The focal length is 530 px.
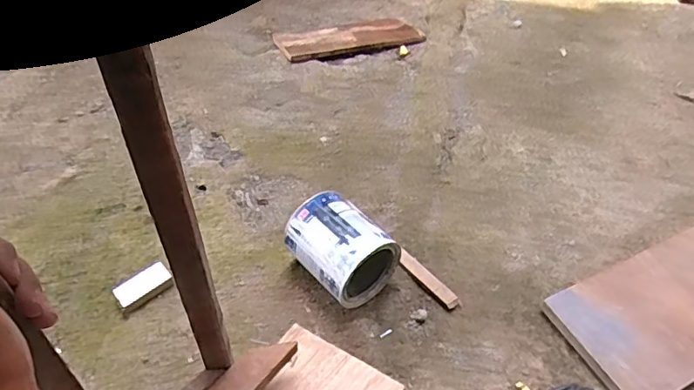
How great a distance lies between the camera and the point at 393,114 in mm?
1060

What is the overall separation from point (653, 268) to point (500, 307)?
24.1 centimetres

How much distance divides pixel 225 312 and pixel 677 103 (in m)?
0.992

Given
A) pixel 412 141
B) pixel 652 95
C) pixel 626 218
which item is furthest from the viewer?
pixel 652 95

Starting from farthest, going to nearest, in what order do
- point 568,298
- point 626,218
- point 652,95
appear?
point 652,95 > point 626,218 > point 568,298

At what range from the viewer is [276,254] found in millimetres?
807

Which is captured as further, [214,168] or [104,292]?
[214,168]

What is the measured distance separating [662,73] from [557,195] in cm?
51.9

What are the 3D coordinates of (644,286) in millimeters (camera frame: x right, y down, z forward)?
(425, 131, 757)

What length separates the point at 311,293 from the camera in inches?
29.92

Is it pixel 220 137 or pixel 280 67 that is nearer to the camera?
pixel 220 137

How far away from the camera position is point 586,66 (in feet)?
3.942

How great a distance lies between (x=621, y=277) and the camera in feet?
2.498

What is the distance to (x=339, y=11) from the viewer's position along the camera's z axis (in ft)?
4.600

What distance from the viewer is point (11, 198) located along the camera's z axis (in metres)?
0.863

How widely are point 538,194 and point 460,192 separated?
0.437ft

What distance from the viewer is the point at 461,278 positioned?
78.7 cm

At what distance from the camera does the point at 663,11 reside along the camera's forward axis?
139.4 cm

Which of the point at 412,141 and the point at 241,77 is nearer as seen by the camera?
the point at 412,141

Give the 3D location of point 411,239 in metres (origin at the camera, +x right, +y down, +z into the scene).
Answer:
(0.102, 0.070, 0.833)

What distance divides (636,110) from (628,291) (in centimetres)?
49.1

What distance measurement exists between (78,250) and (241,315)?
0.284 metres

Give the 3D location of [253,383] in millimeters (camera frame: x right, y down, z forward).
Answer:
(-93, 187, 526)
